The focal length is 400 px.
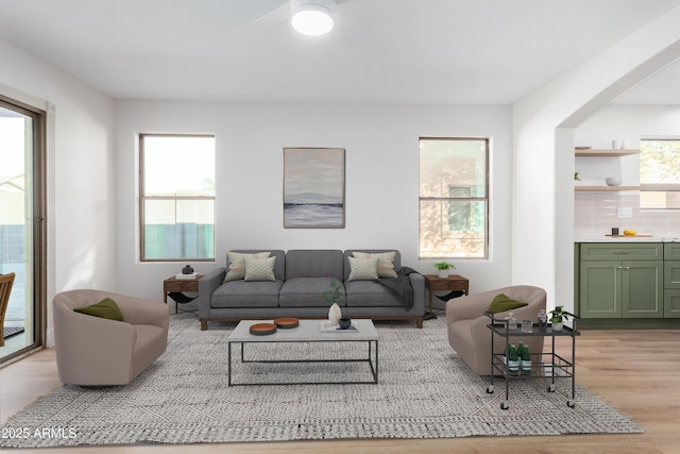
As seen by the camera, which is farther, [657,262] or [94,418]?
[657,262]

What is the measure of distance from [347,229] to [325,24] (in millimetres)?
3187

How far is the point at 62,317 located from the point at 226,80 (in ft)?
10.1

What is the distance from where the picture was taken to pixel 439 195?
5.98 m

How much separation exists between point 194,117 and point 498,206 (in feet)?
14.9

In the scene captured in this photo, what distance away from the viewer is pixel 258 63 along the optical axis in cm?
425

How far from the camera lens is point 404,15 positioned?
3.19m

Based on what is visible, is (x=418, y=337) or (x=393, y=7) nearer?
(x=393, y=7)

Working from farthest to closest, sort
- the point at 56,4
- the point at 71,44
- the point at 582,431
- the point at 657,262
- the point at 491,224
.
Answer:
the point at 491,224 > the point at 657,262 > the point at 71,44 > the point at 56,4 > the point at 582,431

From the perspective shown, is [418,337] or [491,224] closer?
[418,337]

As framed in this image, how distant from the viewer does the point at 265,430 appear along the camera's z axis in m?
2.51

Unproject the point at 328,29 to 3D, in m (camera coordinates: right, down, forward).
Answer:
(-0.09, -1.52, 3.10)

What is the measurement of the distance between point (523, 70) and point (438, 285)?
271 cm

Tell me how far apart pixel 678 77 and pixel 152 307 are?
5.93 metres

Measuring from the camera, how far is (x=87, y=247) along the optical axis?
490 cm

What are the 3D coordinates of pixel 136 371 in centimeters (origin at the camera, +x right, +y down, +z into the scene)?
(-155, 110, 308)

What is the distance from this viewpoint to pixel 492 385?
9.84 feet

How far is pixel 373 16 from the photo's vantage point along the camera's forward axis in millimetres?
3215

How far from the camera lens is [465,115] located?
584 cm

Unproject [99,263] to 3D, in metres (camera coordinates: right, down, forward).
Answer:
(-3.09, 0.46, 5.19)

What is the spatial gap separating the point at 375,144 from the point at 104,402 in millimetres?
4402

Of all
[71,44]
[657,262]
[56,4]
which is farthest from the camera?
[657,262]

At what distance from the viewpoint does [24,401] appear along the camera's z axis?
9.57 ft
